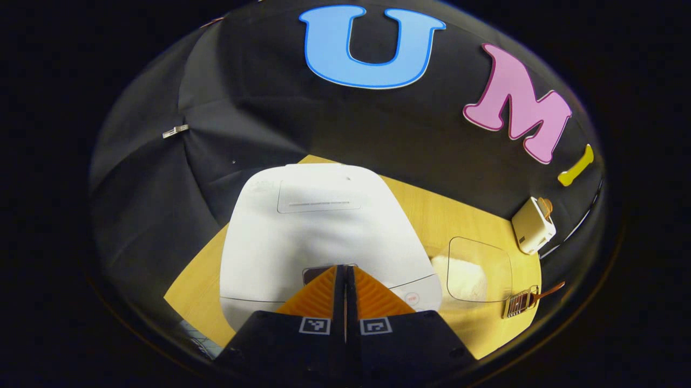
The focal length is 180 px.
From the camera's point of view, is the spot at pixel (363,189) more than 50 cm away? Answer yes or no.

No

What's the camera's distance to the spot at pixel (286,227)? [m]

The depth is 0.185 m.

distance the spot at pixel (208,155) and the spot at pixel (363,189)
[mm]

Best guess: 609 mm.

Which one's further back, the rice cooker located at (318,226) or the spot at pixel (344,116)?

The spot at pixel (344,116), I'd say.

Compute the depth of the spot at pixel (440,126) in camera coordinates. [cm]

Estimated at 34.8 cm.

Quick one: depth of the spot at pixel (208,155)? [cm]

Somewhere near 48.1 cm.

